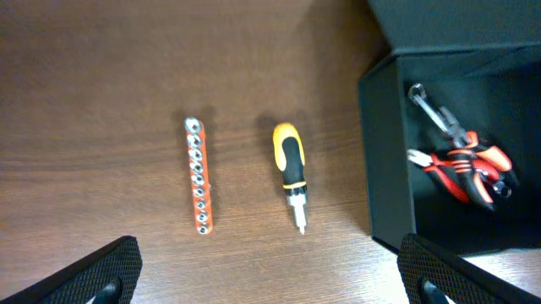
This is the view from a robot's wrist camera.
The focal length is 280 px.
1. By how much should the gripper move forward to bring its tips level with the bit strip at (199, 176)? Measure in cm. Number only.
17.3
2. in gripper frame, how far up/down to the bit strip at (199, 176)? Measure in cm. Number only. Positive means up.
-7.4
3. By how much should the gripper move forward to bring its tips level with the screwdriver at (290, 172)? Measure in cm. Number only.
17.2
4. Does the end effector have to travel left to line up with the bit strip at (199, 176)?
yes
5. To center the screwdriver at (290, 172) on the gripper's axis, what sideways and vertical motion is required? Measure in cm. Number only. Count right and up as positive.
[2.0, -6.9]
